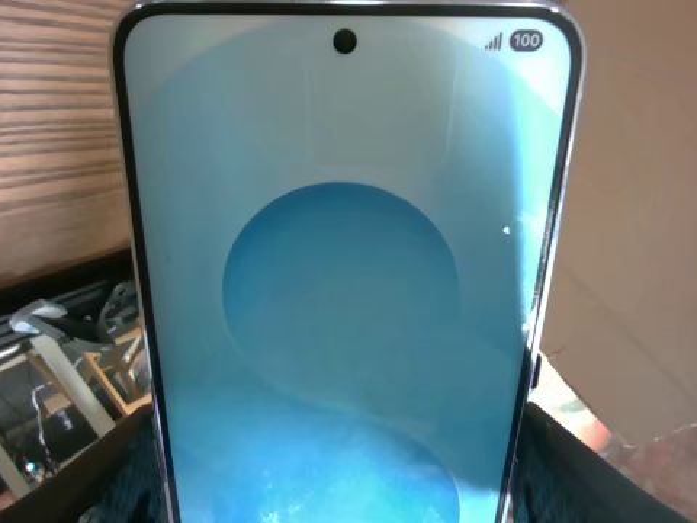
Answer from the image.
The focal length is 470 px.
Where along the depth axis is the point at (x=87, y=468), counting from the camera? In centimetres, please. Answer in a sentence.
Looking through the camera, the point at (x=87, y=468) is about 6.5 centimetres away.

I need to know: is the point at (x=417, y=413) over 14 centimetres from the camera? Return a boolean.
False

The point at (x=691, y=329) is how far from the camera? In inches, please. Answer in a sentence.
Relative to the camera, the point at (x=691, y=329) sits at a depth of 28.8 inches.

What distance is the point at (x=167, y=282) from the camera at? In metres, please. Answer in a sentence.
The camera is separated from the point at (x=167, y=282) by 0.081 metres.

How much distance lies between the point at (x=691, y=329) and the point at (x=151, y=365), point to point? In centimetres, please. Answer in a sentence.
In the real scene, the point at (x=691, y=329) and the point at (x=151, y=365) are separated by 86.1 centimetres, point to point.

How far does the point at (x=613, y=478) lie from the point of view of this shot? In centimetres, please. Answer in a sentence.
Measured from the camera, the point at (x=613, y=478) is 6.4 centimetres away.

